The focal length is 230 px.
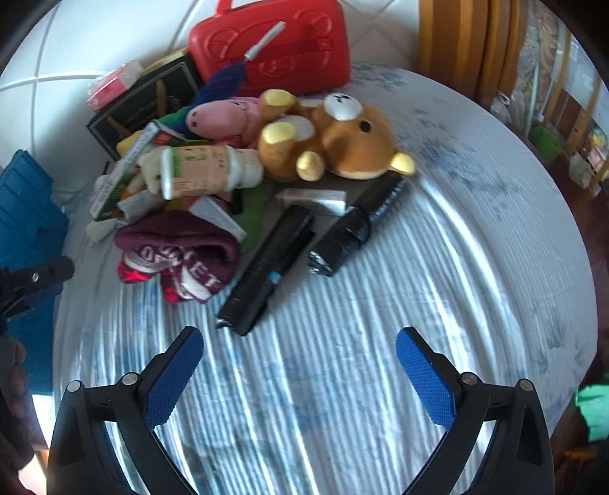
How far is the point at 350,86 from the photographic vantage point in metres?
0.42

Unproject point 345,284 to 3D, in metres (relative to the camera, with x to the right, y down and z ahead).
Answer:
(0.046, 0.025, 0.241)

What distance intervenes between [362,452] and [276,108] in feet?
1.22

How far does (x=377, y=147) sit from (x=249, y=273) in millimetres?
194

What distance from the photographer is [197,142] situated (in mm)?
258

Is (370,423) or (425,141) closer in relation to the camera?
(370,423)

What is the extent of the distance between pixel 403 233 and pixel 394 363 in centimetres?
14.3

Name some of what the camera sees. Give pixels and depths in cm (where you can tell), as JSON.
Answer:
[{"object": "blue crate", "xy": [27, 213]}, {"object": "maroon knit garment", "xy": [179, 251], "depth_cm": 21.6}, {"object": "black framed box", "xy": [141, 103], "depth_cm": 32.1}, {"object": "quilted bedspread", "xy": [362, 343], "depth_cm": 21.3}, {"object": "white bottle", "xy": [206, 173], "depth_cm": 19.8}, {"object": "pink pig plush", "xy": [225, 118], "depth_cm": 23.5}]

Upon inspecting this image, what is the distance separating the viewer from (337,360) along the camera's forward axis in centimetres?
21.1

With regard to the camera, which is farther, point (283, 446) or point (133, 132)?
point (133, 132)

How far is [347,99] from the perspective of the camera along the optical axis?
0.696 ft

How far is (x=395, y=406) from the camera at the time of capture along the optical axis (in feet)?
0.59

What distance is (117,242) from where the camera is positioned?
21.2cm

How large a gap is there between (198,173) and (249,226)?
103 mm

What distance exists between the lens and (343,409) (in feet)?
0.62

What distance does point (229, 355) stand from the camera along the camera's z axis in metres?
0.23

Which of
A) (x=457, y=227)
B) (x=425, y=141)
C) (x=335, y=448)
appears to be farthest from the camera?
(x=425, y=141)

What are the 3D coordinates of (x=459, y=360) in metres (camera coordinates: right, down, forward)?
(0.160, 0.101, 0.182)
